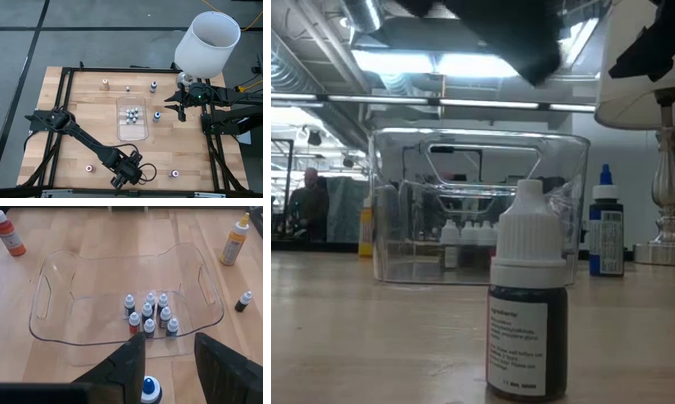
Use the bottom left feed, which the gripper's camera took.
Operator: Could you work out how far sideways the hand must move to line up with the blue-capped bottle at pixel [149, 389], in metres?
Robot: 0.011 m left
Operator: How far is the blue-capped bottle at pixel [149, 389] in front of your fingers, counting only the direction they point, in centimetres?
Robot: around 9.1 cm
